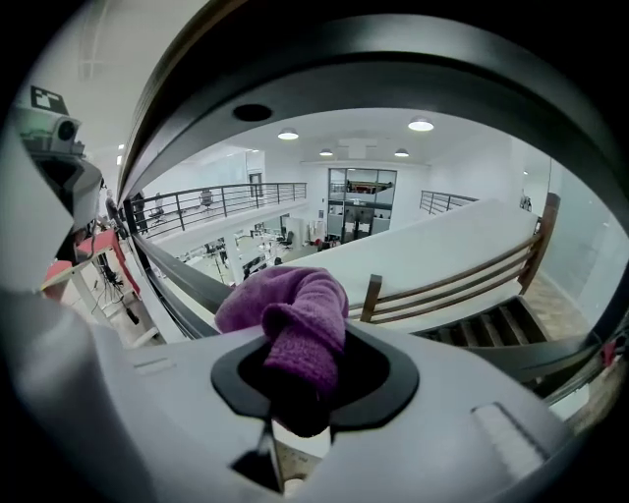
Is point x=240, y=211 or point x=328, y=189 the nearer one? Tell me briefly.
Pretty sure it's point x=240, y=211.
how much further is point x=329, y=167 than point x=331, y=364 from the cam
(Unit: meters) No need to be exact. Tell me briefly.
By about 6.9 m.
Can you tell if point x=314, y=174 is closer to the camera than the cloth at pixel x=294, y=319? Return a boolean. Don't guess: give "unknown" if it isn't shown.
False
